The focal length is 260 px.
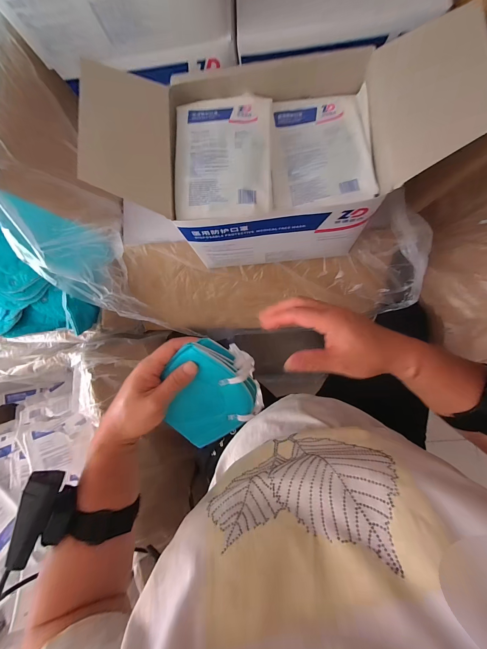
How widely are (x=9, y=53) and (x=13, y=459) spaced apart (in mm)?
725

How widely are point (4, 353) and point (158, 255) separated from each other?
394 millimetres

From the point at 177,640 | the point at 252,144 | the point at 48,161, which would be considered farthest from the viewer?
the point at 48,161

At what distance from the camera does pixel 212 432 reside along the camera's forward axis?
307mm

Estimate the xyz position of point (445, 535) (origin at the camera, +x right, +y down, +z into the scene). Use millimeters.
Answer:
(131, 136, 166)

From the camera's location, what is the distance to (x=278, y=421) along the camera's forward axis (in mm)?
385

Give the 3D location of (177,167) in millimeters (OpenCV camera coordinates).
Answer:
(-89, -210, 342)

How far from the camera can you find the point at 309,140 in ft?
1.151

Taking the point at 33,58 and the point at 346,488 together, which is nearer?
the point at 346,488

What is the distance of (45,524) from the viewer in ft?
0.745

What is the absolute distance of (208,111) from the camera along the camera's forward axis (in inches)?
13.63

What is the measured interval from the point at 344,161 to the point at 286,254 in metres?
0.145

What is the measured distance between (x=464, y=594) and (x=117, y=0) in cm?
60.2

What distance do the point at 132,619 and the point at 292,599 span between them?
0.388ft

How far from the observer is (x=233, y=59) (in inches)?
14.13

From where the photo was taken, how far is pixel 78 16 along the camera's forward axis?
31.2 cm

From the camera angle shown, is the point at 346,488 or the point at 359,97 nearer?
the point at 346,488

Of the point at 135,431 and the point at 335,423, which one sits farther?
the point at 335,423

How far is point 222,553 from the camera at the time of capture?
191 mm

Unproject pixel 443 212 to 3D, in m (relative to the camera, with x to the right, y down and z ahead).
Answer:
(0.406, -0.228, 0.521)

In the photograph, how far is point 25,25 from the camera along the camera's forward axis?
1.051 ft

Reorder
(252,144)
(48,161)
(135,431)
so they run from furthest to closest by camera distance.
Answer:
(48,161)
(252,144)
(135,431)

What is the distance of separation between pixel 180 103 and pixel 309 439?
46.8 cm
